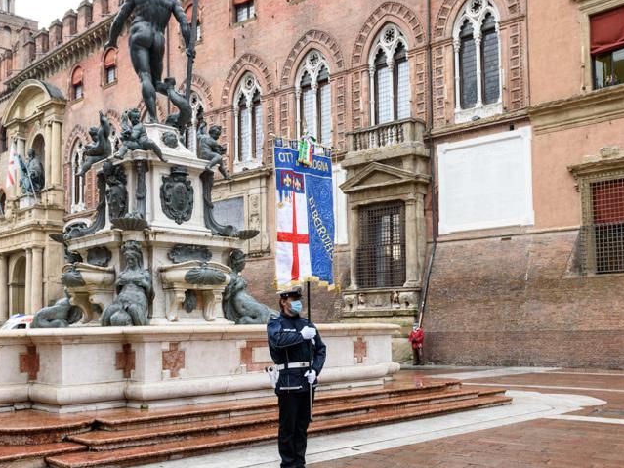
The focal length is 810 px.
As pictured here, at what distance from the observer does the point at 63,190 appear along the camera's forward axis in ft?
134

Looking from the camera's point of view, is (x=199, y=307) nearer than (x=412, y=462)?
No

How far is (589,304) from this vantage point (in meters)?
18.9

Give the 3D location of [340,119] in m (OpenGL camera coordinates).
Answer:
(0.92, 3.69, -26.22)

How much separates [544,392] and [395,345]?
29.5ft

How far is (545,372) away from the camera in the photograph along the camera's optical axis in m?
17.9

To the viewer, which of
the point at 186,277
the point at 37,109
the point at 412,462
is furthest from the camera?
the point at 37,109

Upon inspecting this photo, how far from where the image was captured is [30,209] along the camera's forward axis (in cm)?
4011

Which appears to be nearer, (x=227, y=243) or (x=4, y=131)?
(x=227, y=243)

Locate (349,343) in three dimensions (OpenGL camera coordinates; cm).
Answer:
(52, -151, -1130)

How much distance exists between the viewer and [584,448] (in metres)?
7.98

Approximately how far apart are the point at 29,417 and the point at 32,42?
40229 millimetres

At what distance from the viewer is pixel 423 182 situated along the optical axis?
23.4 m

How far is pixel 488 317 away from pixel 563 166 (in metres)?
4.30

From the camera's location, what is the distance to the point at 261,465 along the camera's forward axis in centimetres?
736

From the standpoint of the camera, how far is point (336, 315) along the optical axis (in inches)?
998

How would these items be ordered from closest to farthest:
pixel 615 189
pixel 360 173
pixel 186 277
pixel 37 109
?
pixel 186 277
pixel 615 189
pixel 360 173
pixel 37 109

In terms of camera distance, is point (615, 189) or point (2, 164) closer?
point (615, 189)

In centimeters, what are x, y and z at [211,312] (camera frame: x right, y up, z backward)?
(-141, -110, -1158)

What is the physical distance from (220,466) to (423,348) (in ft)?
50.5

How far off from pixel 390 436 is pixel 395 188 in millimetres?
15388

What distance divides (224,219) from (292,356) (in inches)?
942

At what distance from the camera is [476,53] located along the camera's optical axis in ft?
74.9
